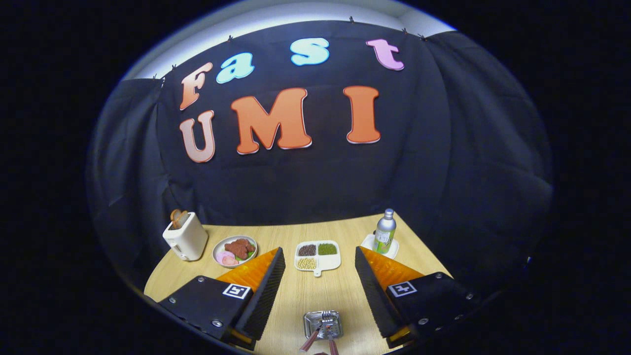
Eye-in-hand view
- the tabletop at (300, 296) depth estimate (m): 0.34
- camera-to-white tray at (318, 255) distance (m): 0.50
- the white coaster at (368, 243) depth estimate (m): 0.53
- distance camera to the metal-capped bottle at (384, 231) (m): 0.42
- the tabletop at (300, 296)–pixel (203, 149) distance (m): 0.86
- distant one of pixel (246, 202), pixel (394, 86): pixel (246, 202)
